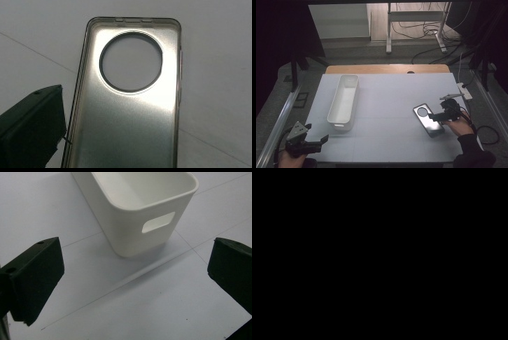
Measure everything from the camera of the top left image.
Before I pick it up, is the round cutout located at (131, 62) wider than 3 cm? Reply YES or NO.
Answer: YES
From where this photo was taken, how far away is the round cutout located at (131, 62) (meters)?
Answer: 0.174 m, roughly.
